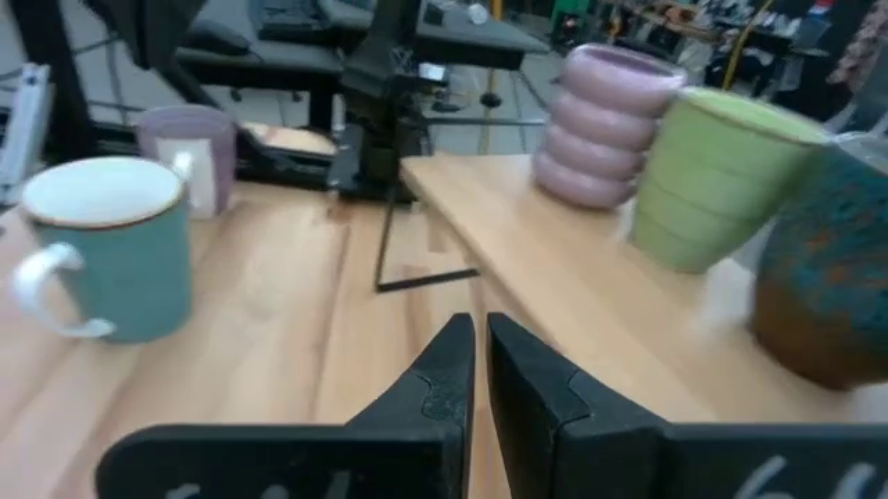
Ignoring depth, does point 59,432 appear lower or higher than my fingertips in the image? Lower
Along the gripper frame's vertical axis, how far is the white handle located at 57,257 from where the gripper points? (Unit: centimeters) Down by 4 cm
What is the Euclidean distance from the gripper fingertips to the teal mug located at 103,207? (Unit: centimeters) About 31 cm
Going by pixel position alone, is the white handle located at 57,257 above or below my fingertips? Above
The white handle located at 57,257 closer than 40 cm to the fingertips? Yes
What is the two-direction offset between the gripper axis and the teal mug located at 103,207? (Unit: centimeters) Left by 24 cm, down by 2 cm
